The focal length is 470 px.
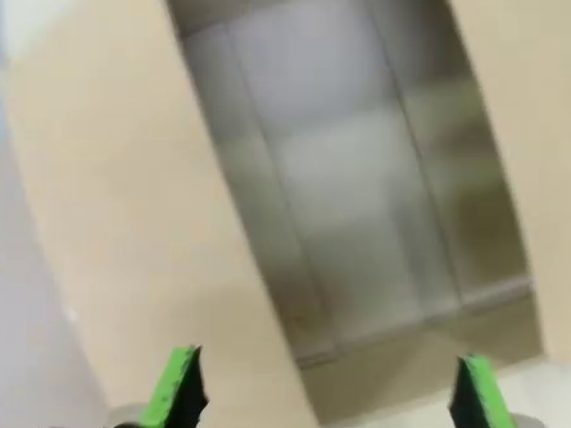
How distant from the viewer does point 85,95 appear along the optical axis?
207mm

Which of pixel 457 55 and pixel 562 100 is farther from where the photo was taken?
pixel 457 55

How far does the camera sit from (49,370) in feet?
1.171

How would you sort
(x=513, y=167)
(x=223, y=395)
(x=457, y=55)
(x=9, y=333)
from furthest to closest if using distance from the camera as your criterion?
(x=9, y=333)
(x=457, y=55)
(x=223, y=395)
(x=513, y=167)

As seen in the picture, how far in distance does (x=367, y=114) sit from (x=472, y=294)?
14.7cm

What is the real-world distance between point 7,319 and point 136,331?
221mm

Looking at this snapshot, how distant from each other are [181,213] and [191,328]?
0.182ft

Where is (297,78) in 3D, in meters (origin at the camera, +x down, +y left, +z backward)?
(-0.094, -0.008, -0.316)

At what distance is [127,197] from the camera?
0.687 feet

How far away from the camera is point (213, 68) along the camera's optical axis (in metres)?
0.320

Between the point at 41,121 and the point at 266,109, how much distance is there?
0.502ft

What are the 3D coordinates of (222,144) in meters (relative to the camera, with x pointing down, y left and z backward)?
(-0.049, 0.044, -0.323)

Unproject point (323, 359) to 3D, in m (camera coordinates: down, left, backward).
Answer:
(0.104, -0.028, -0.322)

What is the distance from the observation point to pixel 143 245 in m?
0.212

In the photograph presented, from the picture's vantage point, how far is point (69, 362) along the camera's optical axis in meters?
0.354

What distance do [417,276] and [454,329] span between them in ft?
0.153

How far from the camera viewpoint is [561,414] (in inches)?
8.06

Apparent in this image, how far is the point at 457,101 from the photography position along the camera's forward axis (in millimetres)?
303

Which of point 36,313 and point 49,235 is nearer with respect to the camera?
point 49,235

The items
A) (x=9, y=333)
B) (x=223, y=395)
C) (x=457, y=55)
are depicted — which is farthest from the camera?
(x=9, y=333)

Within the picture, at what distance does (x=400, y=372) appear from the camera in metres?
0.260

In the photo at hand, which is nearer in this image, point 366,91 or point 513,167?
point 513,167

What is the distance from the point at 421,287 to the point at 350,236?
0.062 metres
